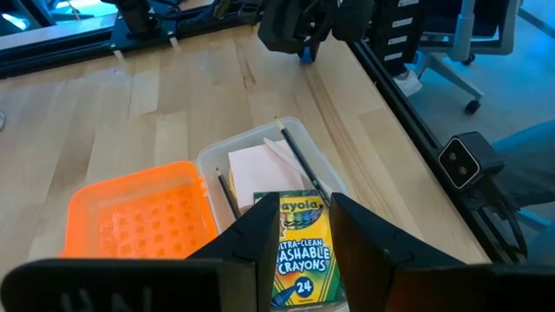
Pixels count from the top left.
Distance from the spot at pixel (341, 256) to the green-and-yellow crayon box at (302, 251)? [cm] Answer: Approx. 16.8 cm.
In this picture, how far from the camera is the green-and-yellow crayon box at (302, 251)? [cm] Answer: Approx. 24.9 cm.
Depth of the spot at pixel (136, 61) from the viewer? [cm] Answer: Approx. 51.9 cm.
